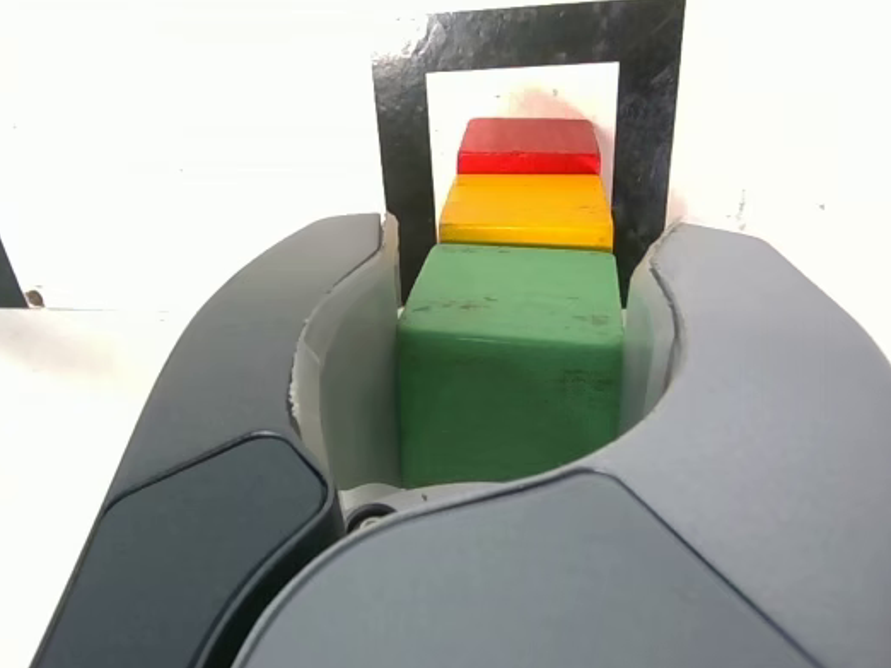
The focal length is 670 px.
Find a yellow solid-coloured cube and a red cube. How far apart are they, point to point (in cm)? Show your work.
Yellow solid-coloured cube: at (512, 210), depth ~ 16.3 cm
Red cube: at (497, 146), depth ~ 19.4 cm
Offset across the image ~ 2.2 cm
Depth offset = 19.4 - 16.3 = 3.1 cm
Distance = sqrt(offset across the image**2 + depth offset**2) = sqrt(2.2**2 + 3.1**2) = 3.8 cm
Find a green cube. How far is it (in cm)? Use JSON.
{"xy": [506, 381], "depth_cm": 11.7}
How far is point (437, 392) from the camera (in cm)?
12.1
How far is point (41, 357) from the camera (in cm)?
31.1
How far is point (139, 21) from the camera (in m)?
0.230
